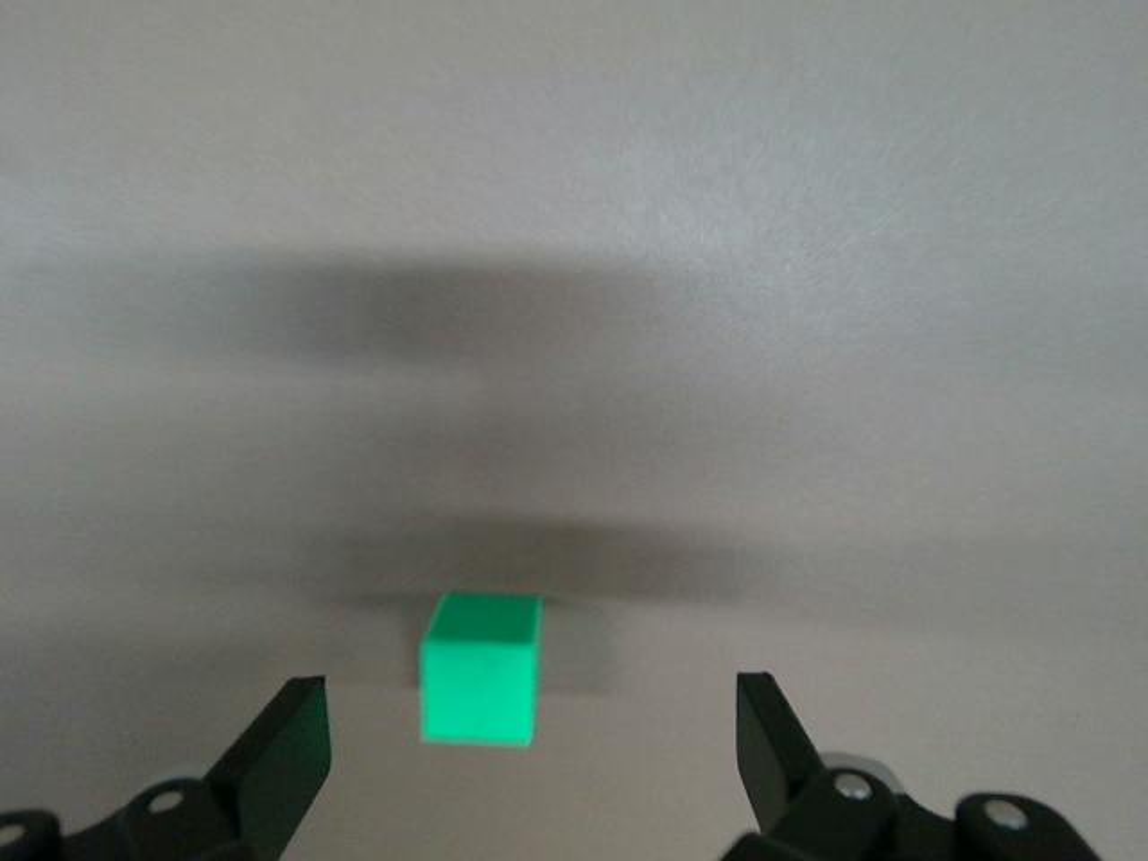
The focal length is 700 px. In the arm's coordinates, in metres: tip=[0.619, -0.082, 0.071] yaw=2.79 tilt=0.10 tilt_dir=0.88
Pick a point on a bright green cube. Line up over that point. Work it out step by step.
Bright green cube: at (485, 637)
Spot straight below the gripper: (551, 564)
Gap right in the image ≈ -0.020 m
Gap up in the image ≈ -0.014 m
Image right, in the arm's axes = (cos(yaw), sin(yaw)) = (cos(2.79), sin(2.79)) = (-0.939, 0.344)
Image up, in the arm's axes = (-sin(yaw), cos(yaw)) = (-0.344, -0.939)
Move = gap right * image right + gap up * image up = -0.020 * (-0.939, 0.344) + (-0.014) * (-0.344, -0.939) = (0.024, 0.006) m
Goal = tip + move = (0.619, -0.082) + (0.024, 0.006) = (0.643, -0.076) m
Length of the move = sqrt(0.024^2 + 0.006^2) = 0.025 m
Lined up already (within 0.02 m)? 0.025 >= 0.02, so no
